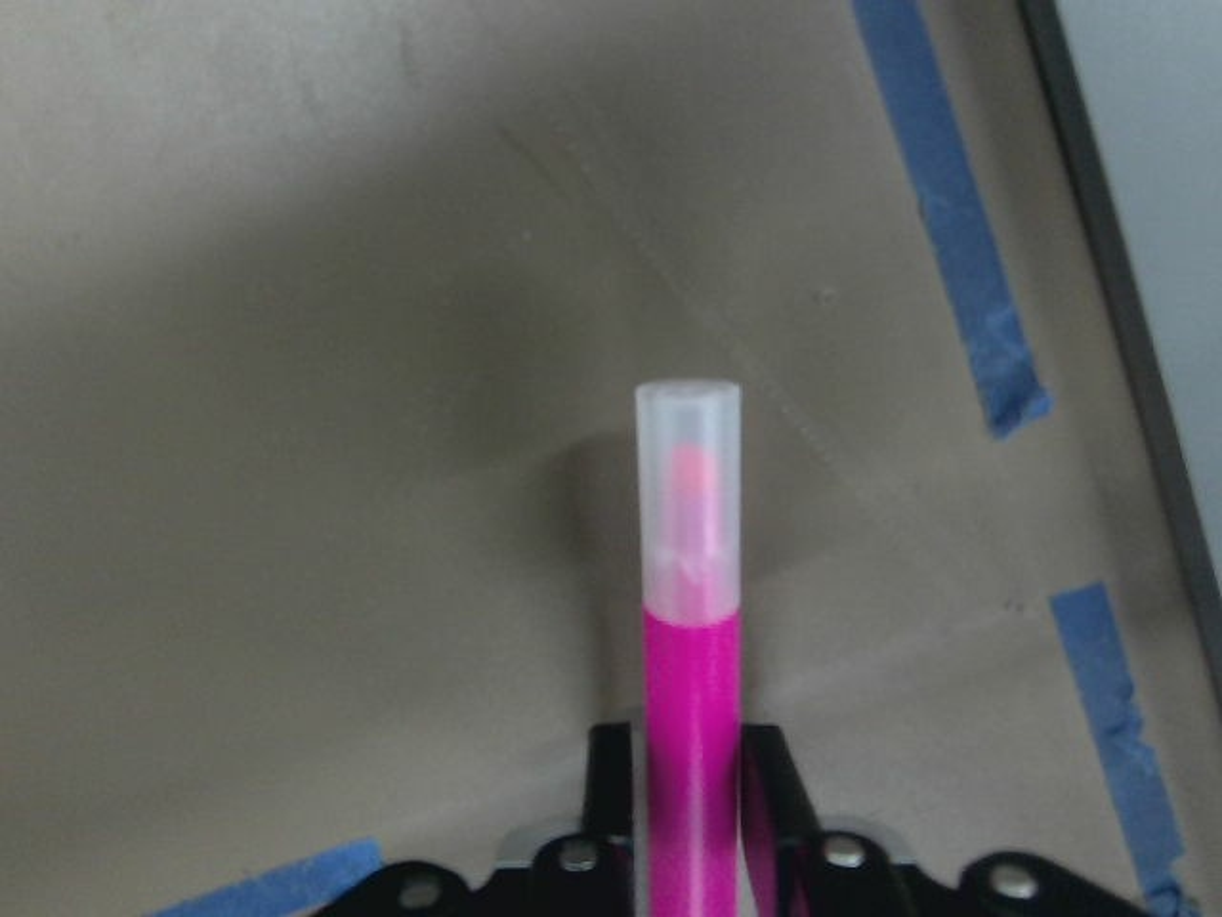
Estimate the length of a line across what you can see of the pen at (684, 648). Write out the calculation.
Real span: about 1.5 cm
Endpoints: (646, 648), (737, 648)
Apparent span = 737 - 646 = 91 px
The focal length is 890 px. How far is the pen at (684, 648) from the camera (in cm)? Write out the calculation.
Depth = focal length * real span / apparent span = 890 * 1.5 / 91 = 14.7 cm
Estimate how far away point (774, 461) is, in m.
0.15
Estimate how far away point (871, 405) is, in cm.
15.1
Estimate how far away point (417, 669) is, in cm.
16.1
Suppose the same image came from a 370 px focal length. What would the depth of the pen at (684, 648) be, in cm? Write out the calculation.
Depth = focal length * real span / apparent span = 370 * 1.5 / 91 = 6.1 cm
